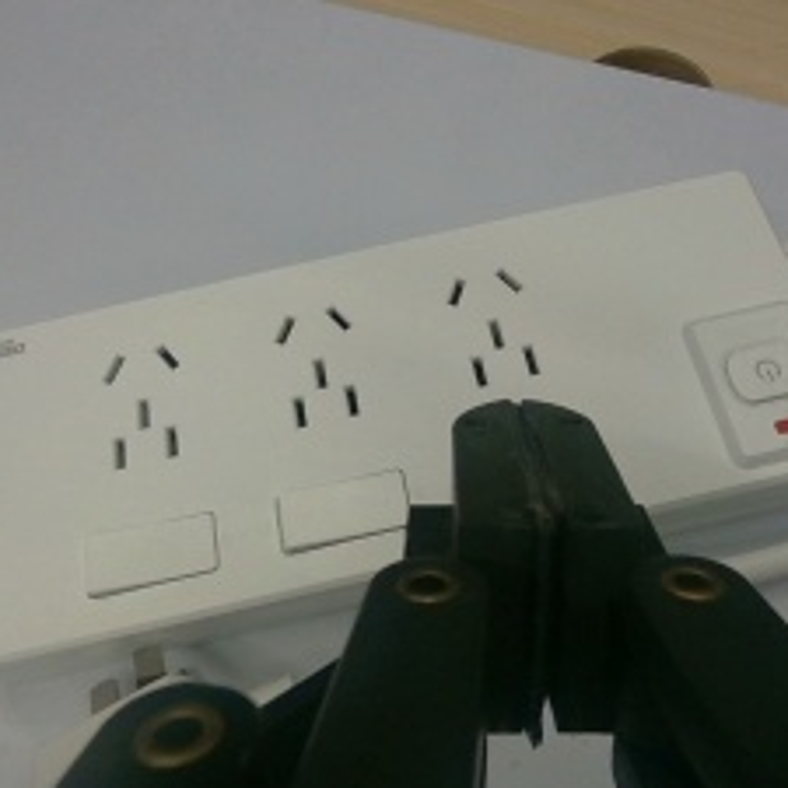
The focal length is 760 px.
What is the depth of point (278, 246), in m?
0.23
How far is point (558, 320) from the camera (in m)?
0.19
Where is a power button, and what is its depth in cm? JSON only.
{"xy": [765, 365], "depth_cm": 17.6}
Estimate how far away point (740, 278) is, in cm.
18.8
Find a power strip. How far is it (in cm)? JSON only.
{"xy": [201, 446], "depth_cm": 18.0}
